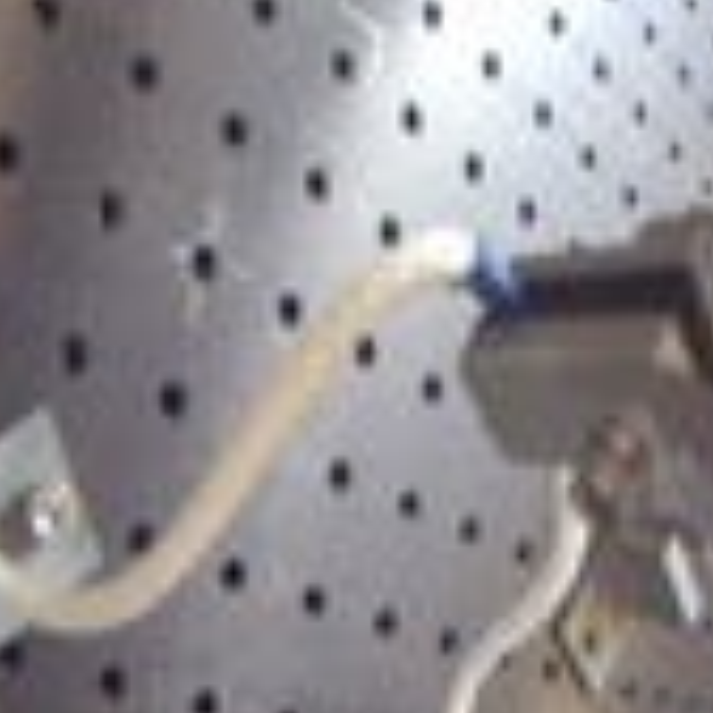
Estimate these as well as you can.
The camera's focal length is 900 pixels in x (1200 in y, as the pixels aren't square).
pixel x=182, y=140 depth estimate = 19.4 centimetres
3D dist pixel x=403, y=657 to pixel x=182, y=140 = 11.9 centimetres
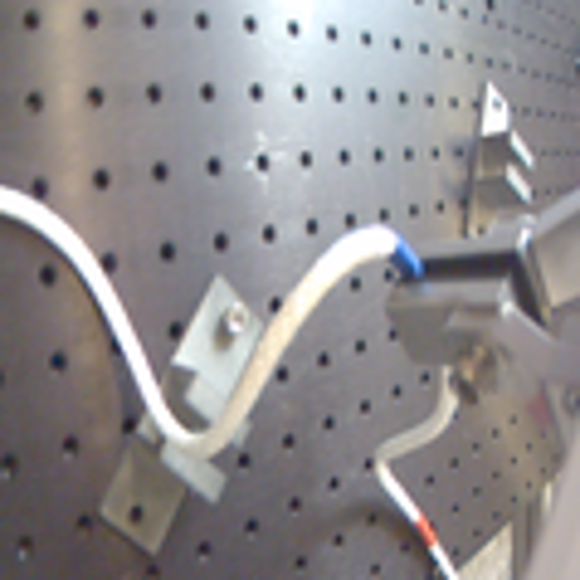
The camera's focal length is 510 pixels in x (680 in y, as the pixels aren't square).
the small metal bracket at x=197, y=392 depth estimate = 17.9 centimetres
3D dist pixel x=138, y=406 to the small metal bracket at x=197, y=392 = 3.2 centimetres
